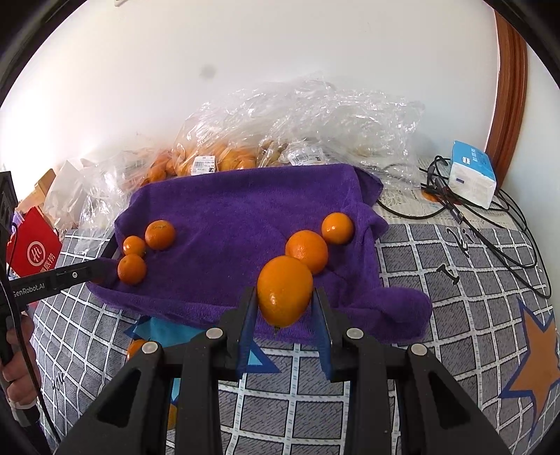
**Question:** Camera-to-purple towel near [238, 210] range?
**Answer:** 282 millimeters

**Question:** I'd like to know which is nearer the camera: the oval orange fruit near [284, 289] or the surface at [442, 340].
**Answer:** the oval orange fruit near [284, 289]

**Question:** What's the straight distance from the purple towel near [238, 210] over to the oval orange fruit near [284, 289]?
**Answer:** 196 millimeters

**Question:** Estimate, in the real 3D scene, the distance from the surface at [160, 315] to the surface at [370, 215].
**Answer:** 228 millimeters

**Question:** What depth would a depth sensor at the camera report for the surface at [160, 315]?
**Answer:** 171 millimeters

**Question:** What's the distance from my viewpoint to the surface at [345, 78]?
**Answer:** 298 millimeters

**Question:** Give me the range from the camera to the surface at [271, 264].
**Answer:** 120 millimeters

